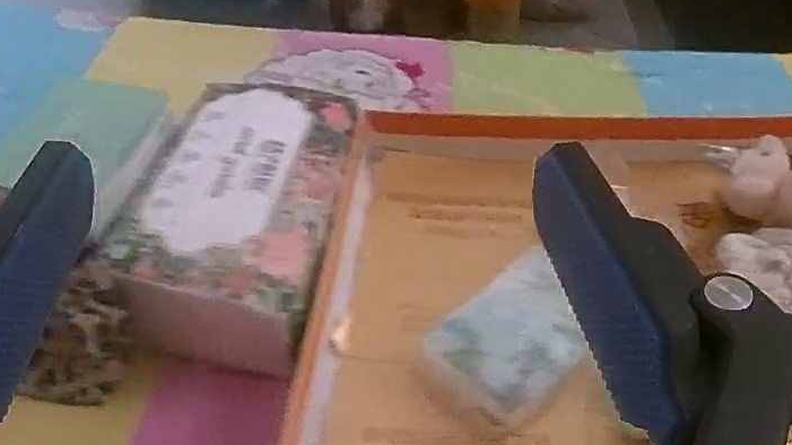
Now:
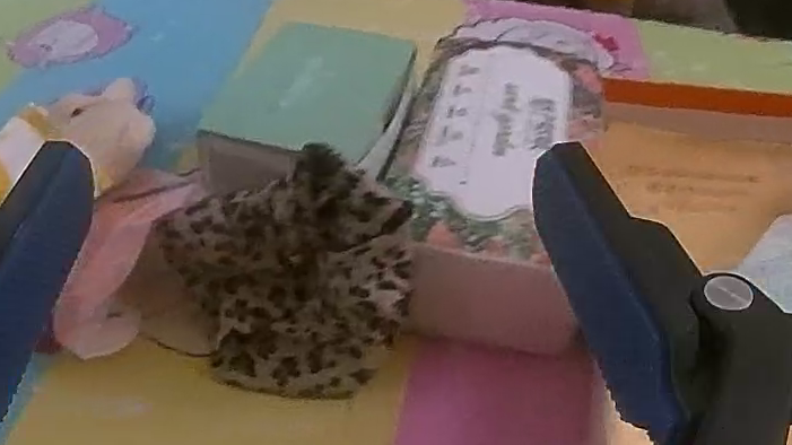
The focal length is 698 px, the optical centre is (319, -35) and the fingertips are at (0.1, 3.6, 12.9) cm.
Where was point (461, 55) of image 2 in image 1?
[215, 101]
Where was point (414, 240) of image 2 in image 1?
[115, 272]
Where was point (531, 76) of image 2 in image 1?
[271, 118]
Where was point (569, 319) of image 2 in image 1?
[282, 344]
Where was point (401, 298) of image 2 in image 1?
[109, 322]
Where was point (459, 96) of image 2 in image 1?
[196, 141]
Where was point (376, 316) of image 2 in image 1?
[82, 337]
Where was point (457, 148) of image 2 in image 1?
[179, 190]
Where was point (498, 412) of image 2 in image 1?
[225, 425]
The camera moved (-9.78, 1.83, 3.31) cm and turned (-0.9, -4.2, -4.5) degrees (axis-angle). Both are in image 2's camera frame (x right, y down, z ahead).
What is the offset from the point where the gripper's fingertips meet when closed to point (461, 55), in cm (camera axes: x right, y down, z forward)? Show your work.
Match in image 1: (215, 101)
Lens distortion: small
With the camera's turn undone = (215, 101) rotated by (0.9, 4.2, 4.5) degrees = (257, 82)
Shift in x = 257 - 461 = -204 px
Pixels from centre = 257 - 319 = -62 px
Depth = (focal length × move right - pixels from centre × move ahead) / shift = (698 × (-9.78) - (-62) × 3.31) / (-204) = (-6826.44 - (-205.22)) / (-204) = -6621.22 / (-204) = 32.5 cm
Right of the camera ≈ 6.8 cm
Down from the camera ≈ 4.3 cm
Offset = (right, down, depth) - fingertips = (6.8, 4.3, 32.5) - (0.1, 3.6, 12.9) = (6.7, 0.7, 19.6) cm
Would closing now pinch that exact spot? no
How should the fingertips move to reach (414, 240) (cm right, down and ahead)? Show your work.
Match in image 1: (115, 272)
Lens distortion: too large to triangulate
Estimated depth ≈ 21.8 cm
Right of the camera ≈ 3.2 cm
Down from the camera ≈ 9.1 cm
Offset = (right, down, depth) - fingertips = (3.2, 9.1, 21.8) - (0.1, 3.6, 12.9) = (3.1, 5.5, 8.9) cm
Would closing now pinch that exact spot? no
